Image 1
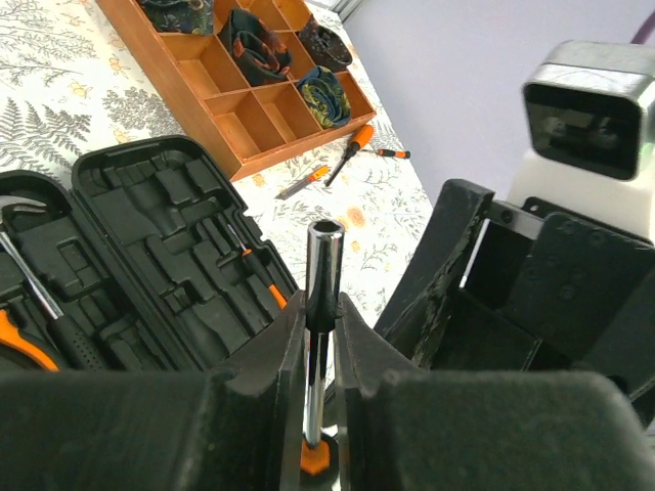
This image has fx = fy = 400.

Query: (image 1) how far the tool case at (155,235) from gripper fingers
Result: approximately 27.2 cm
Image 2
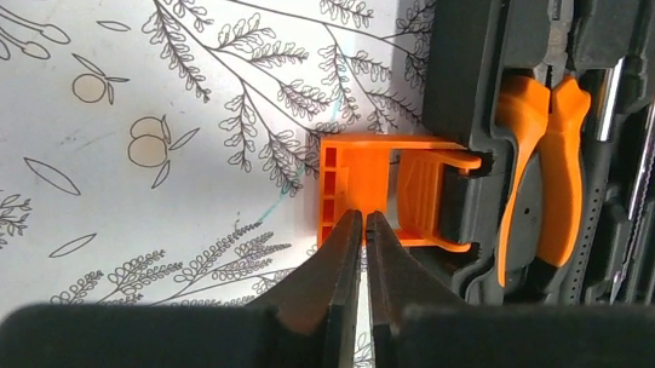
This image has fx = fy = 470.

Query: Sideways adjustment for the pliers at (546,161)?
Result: right: 7.0 cm
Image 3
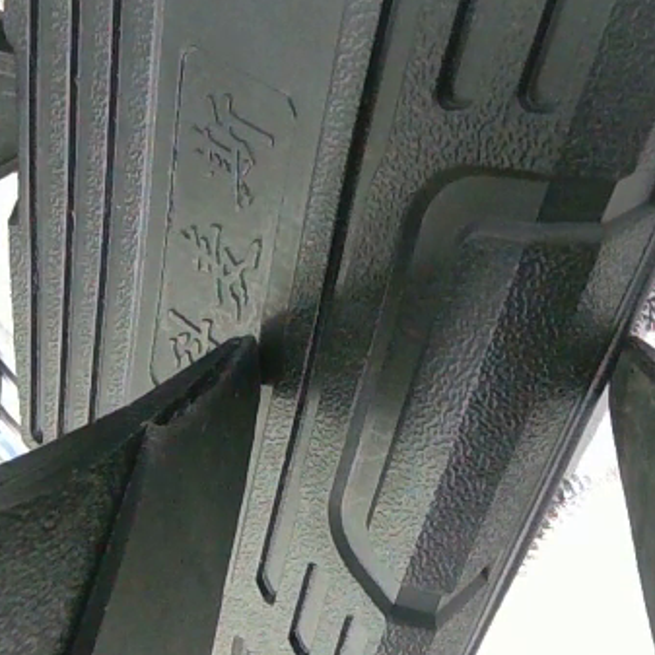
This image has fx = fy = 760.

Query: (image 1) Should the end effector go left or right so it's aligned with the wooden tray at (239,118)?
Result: left
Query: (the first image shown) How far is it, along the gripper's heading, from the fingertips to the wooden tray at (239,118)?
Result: approximately 39.0 cm
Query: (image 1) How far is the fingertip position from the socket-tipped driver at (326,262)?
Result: approximately 4.1 cm
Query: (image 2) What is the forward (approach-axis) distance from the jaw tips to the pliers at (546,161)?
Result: approximately 3.4 cm
